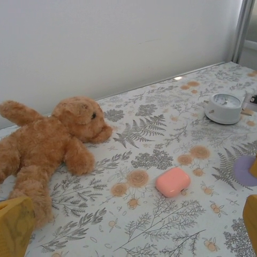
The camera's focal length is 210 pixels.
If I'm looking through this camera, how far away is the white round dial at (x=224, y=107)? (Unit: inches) I'd say 19.2 in.
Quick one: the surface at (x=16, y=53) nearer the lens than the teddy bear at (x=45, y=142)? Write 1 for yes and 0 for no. 0
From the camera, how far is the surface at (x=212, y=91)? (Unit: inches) Roughly 25.5 in from the viewpoint.
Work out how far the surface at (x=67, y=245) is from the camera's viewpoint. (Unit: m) The depth is 0.311 m.
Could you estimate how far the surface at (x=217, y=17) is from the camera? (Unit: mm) Estimated at 773 mm.
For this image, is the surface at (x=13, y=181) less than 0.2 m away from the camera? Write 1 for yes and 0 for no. 0
